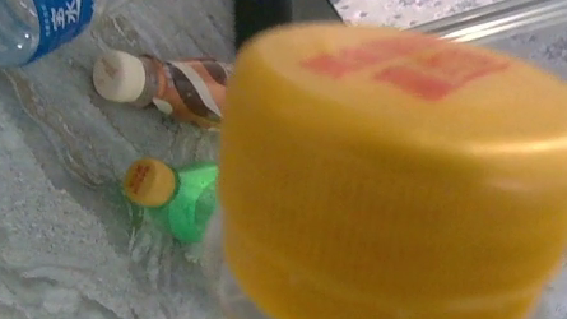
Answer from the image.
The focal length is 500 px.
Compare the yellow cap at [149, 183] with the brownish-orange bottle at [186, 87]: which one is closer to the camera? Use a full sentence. Of the brownish-orange bottle at [186, 87] and the yellow cap at [149, 183], the one nearer the lens is the yellow cap.
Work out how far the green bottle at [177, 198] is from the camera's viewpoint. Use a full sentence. The green bottle at [177, 198] lies at roughly 33.8 centimetres from the camera.
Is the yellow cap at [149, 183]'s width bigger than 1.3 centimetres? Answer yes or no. yes
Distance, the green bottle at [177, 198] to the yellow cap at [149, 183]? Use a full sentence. From the green bottle at [177, 198] to the yellow cap at [149, 183] it is 2.6 centimetres.
